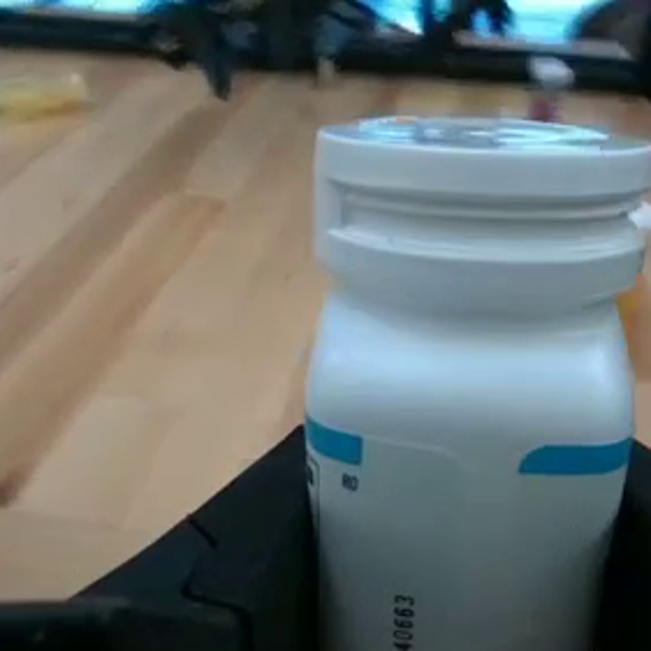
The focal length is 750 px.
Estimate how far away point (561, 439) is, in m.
0.073
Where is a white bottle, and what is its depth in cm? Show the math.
Location: (473, 404)
Endpoints: (307, 422), (631, 436)
Size in pixels = sqrt((631 - 307)^2 + (436 - 422)^2) = 324 px
Physical size: about 3.3 cm
Depth = focal length * physical size / size in pixels = 750 * 3.3 / 324 = 7.6 cm
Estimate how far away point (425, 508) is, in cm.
7.4
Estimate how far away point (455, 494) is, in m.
0.073
